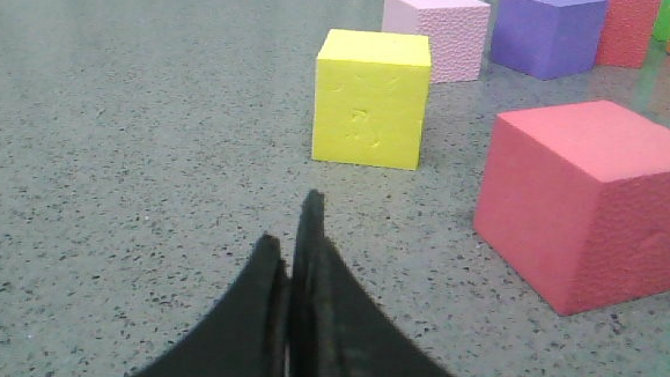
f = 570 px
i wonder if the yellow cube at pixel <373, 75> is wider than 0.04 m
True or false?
true
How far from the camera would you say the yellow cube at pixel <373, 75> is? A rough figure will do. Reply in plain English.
By my estimate, the yellow cube at pixel <373, 75> is 0.30 m from the camera.
